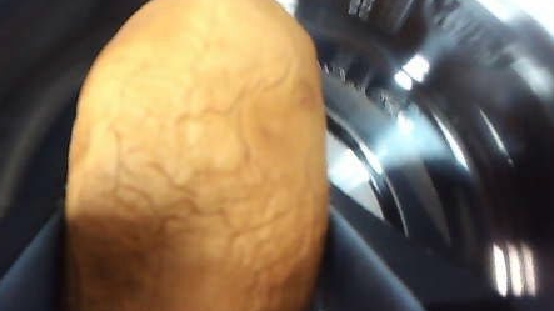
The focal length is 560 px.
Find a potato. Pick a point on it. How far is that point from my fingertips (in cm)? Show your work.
Where the fingertips would meet: at (199, 184), depth ≈ 13.4 cm
Potato: at (196, 202), depth ≈ 8.6 cm
Forward = object depth − fingertip depth = 8.6 − 13.4 = -4.8 cm
Right of the fingertips ≈ 0.0 cm
Down from the fingertips ≈ -0.6 cm
Total distance = √(forward² + right² + down²) = √((-4.8)² + 0.0² + (-0.6)²) = 4.8 cm
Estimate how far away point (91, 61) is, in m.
0.20
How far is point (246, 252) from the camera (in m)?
0.09
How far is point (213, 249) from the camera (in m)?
0.09
